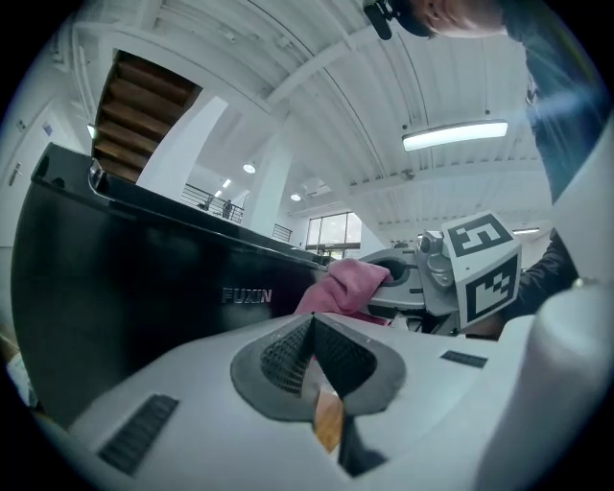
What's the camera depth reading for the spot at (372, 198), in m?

2.8

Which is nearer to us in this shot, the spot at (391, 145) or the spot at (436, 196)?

spot at (391, 145)

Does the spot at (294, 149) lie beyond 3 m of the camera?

No

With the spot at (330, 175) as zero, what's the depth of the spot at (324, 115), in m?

-0.7

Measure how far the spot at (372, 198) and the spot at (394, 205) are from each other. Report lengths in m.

0.6

